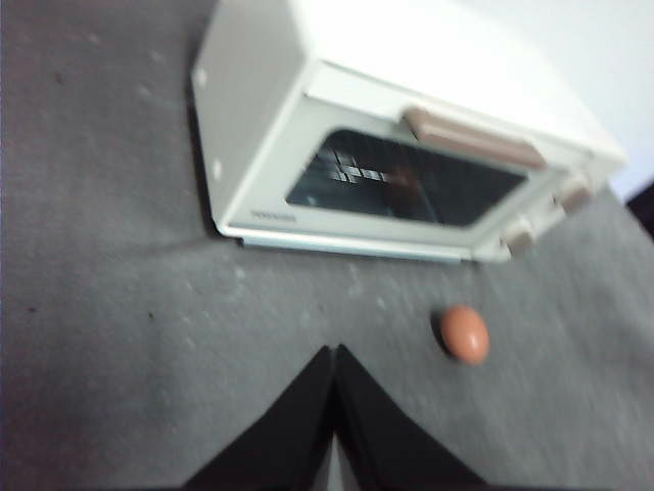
Depth of the egg from the viewer? Answer in cm. Just the number.
45.8
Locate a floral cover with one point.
Floral cover not found.
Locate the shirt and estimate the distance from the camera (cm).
Not found.
